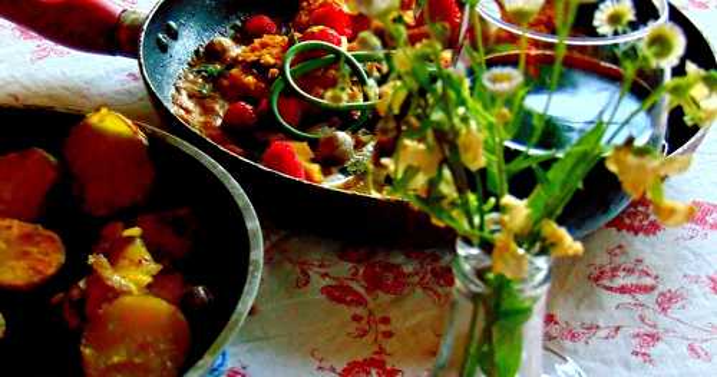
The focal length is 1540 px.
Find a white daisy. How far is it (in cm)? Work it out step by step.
Position in the image: (664, 45)
Edge pixels: (657, 66), (673, 23)
Apparent size = sqrt((673 - 657)^2 + (66 - 23)^2) = 46 px
Actual size: about 1.5 cm
Distance = focal length * actual size / apparent size = 1540 * 1.5 / 46 = 50.2 cm
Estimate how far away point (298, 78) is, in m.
0.915
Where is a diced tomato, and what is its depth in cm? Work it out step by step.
Position in the image: (283, 159)
Edge pixels: (267, 148), (304, 174)
Apparent size = sqrt((304 - 267)^2 + (174 - 148)^2) = 45 px
Actual size: about 2.4 cm
Distance = focal length * actual size / apparent size = 1540 * 2.4 / 45 = 82.1 cm
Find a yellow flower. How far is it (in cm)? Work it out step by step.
Position in the image: (643, 168)
Edge pixels: (608, 169), (689, 165)
Apparent size = sqrt((689 - 608)^2 + (169 - 165)^2) = 81 px
Actual size: about 2.7 cm
Distance = focal length * actual size / apparent size = 1540 * 2.7 / 81 = 51.3 cm
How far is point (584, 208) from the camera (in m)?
0.743
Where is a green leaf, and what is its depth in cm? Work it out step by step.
Position in the image: (567, 175)
Edge pixels: (532, 220), (604, 123)
Apparent size = sqrt((604 - 532)^2 + (220 - 123)^2) = 121 px
Actual size: about 4.3 cm
Distance = focal length * actual size / apparent size = 1540 * 4.3 / 121 = 54.7 cm
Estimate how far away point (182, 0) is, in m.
0.949
